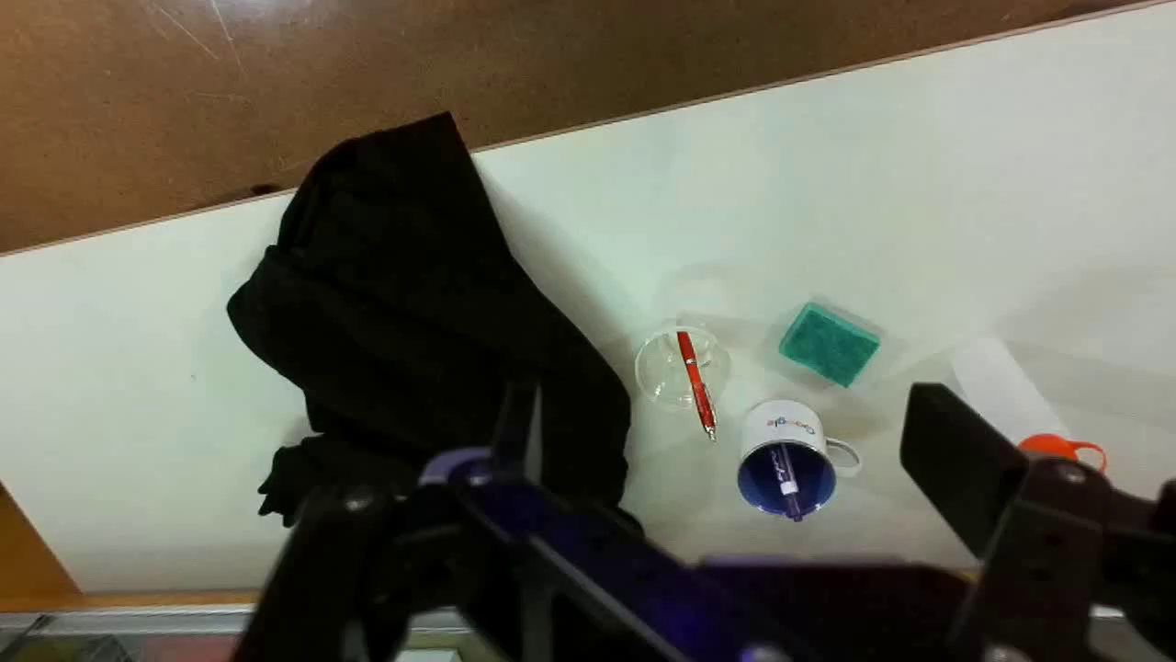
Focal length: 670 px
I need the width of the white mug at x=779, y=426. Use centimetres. 9.0 centimetres.
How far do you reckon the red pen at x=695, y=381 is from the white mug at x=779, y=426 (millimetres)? 100 millimetres.
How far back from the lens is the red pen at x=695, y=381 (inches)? 26.9 inches.
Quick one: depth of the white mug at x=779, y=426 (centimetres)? 69.4 centimetres.
